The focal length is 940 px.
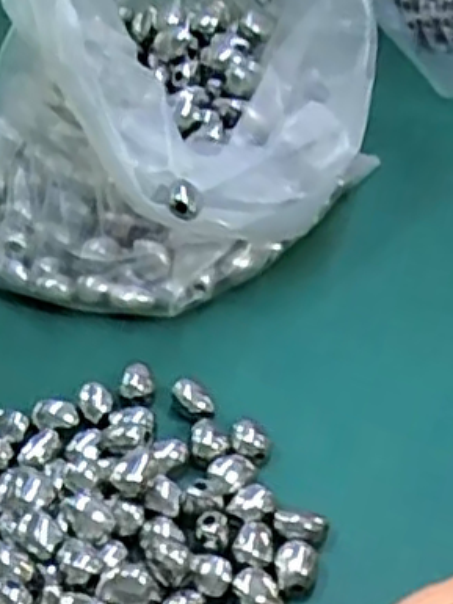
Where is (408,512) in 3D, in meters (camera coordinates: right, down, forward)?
(0.069, 0.080, 0.354)

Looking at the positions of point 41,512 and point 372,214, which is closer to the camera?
point 41,512

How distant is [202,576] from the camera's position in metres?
0.324

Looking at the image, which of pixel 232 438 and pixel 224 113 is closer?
pixel 232 438

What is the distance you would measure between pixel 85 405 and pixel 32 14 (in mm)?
160

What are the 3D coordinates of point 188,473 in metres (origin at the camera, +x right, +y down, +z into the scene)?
(-0.015, 0.067, 0.360)

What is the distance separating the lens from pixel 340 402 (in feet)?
1.292

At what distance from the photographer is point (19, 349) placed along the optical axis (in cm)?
40.8

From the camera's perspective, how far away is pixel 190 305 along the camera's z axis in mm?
421

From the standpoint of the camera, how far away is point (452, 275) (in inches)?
17.54

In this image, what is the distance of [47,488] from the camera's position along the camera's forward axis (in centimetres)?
33.6

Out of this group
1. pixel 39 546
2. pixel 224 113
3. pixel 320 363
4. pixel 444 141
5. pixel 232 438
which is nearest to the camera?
pixel 39 546

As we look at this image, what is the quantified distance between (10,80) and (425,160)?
220 millimetres

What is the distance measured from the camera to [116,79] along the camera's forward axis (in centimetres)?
39.9

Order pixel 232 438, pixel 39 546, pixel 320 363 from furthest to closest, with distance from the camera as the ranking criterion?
pixel 320 363 > pixel 232 438 > pixel 39 546

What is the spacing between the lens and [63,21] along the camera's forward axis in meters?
0.379

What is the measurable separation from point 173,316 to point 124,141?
0.078 m

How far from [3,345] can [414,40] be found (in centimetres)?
32.2

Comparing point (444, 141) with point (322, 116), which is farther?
point (444, 141)

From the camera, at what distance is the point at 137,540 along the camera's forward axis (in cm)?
33.5

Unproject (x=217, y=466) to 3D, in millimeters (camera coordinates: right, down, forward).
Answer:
(-4, 63, 354)

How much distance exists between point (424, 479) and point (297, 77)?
196mm

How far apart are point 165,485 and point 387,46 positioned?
33.3 centimetres
